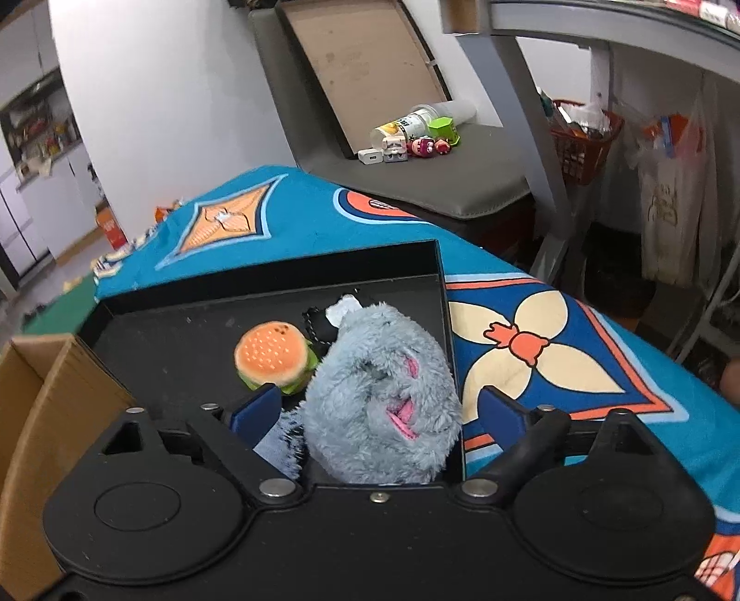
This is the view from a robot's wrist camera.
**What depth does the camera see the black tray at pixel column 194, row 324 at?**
12.0 inches

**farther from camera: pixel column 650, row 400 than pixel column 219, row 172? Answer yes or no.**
no

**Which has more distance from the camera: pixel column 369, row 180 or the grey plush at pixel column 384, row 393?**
pixel column 369, row 180

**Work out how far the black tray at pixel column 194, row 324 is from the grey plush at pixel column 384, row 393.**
9.5 inches

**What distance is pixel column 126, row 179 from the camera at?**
43.9 inches

